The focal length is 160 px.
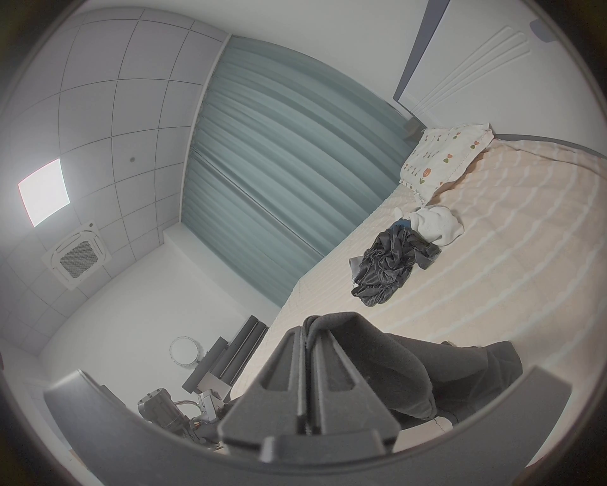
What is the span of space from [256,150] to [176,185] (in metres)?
1.73

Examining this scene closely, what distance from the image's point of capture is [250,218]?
2.24 metres

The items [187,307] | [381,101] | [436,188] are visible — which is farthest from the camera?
[187,307]

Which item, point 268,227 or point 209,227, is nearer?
point 268,227

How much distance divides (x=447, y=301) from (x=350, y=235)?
119.5 cm

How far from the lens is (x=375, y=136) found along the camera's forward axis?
4.108 feet

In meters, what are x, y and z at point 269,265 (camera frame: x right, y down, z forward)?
(-0.543, 0.355, 2.597)

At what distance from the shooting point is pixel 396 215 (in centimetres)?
61.5

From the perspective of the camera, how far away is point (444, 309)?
0.912 feet

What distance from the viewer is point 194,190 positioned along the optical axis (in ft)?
7.85

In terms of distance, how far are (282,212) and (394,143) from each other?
4.696 ft

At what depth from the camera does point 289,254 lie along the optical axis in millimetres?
2314

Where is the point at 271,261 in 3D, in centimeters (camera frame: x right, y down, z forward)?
(-48.7, 29.0, 252.4)

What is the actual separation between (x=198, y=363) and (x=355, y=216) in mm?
3244

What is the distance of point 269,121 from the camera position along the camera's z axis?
1.48 meters

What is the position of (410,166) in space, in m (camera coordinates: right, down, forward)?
(0.658, -0.468, 0.834)

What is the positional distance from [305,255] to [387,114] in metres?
1.85

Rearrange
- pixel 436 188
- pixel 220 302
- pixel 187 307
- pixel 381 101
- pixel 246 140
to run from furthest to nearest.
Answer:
pixel 220 302
pixel 187 307
pixel 246 140
pixel 381 101
pixel 436 188

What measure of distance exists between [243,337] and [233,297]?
726 millimetres

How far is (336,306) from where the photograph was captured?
2.457 feet

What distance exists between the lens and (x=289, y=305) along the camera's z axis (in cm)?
151.0

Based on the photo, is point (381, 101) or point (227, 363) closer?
point (381, 101)

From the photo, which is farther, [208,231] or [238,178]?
[208,231]
